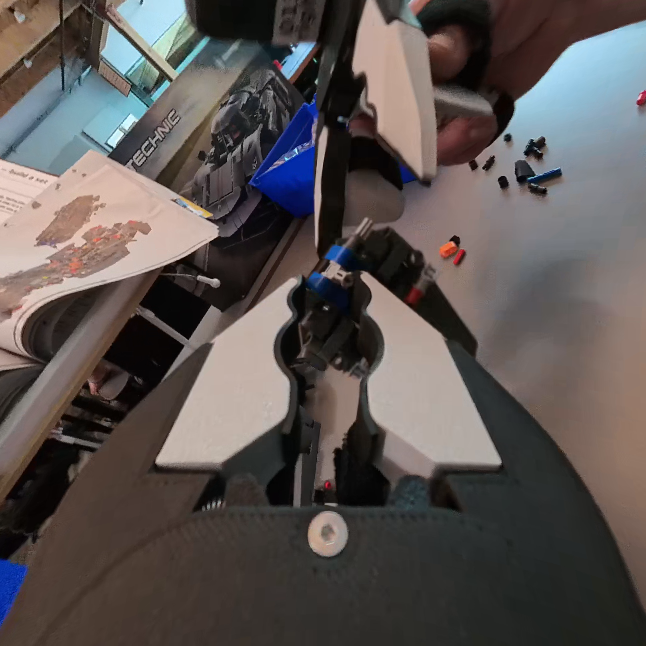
Which one is closer to the lens, the point at column 58, row 284 or the point at column 244, row 236, in this image? Reply in plain English.
When the point at column 58, row 284 and the point at column 244, row 236 are compared by distance to the camera, the closer is the point at column 58, row 284.
Quick check: how far is the point at column 244, row 236 from the point at column 537, row 126? Reply in plain English.
Between the point at column 244, row 236 and the point at column 537, row 126, the distance is 0.421 m.
Would the point at column 279, row 295 be farther from the viewpoint than the point at column 29, row 391? Answer yes or no.
no
what is distance of the point at column 618, row 491 to the camera
Reply in plain English.
The point at column 618, row 491 lies at roughly 0.149 m from the camera.
how far away is the point at column 335, row 33 from the camera in this shot
Reply in plain English.
The point at column 335, row 33 sits 0.172 m from the camera.
